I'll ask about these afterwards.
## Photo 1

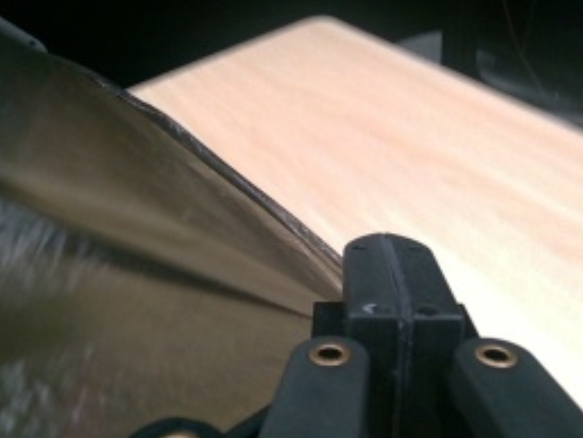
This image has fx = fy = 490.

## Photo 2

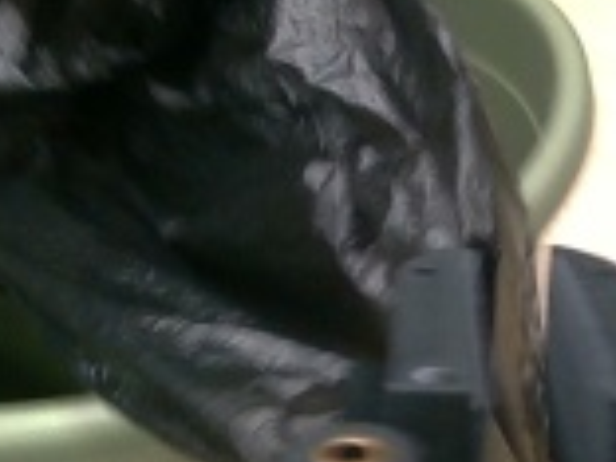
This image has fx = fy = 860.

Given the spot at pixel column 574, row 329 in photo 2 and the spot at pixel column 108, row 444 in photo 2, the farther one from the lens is the spot at pixel column 108, row 444 in photo 2.
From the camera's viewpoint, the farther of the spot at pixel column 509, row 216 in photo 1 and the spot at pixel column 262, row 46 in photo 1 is the spot at pixel column 262, row 46 in photo 1.
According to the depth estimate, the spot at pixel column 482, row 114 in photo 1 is 397 mm from the camera.
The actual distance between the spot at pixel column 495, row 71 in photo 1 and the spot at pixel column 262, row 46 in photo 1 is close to 1257 mm.
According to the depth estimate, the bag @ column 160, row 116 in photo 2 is 156 mm from the camera.
